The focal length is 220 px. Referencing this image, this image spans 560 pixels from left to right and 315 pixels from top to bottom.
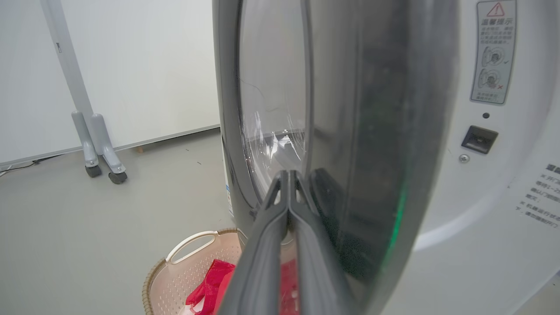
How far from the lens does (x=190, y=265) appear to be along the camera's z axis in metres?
0.466

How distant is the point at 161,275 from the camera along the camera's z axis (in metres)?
0.412

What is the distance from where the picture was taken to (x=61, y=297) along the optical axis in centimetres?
45.2

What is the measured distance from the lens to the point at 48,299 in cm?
44.7

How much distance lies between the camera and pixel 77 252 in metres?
0.560
